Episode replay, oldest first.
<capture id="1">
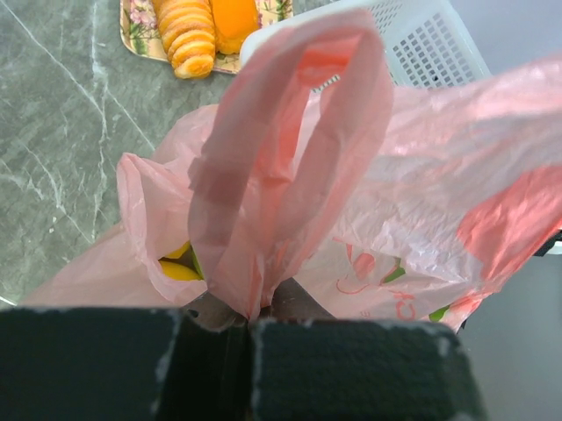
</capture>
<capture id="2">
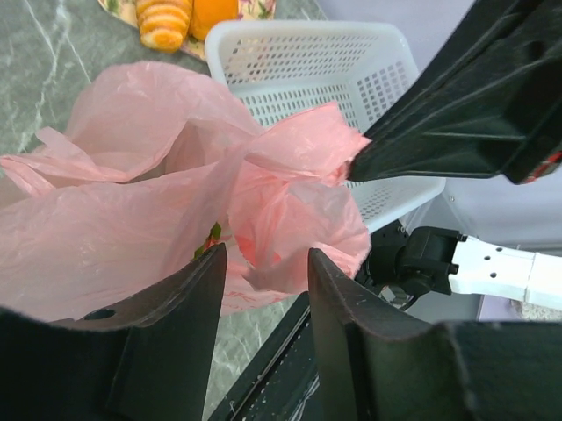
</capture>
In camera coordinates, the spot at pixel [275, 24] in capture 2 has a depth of 37.6 centimetres.
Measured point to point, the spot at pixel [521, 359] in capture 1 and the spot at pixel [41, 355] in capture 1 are 70.6 centimetres apart.
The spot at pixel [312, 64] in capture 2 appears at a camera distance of 48.6 centimetres.
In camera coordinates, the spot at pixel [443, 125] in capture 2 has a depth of 14.8 centimetres.
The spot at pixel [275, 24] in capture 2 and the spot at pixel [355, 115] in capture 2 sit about 24.9 centimetres from each other.
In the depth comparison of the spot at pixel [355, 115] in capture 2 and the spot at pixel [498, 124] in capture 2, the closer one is the spot at pixel [498, 124] in capture 2.
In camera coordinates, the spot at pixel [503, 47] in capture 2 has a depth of 12.7 centimetres.
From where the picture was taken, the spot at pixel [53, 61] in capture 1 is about 34.8 centimetres away.
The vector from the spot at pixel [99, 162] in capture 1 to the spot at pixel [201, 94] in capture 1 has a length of 14.1 centimetres.
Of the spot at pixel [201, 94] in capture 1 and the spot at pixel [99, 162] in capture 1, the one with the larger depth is the spot at pixel [201, 94] in capture 1.
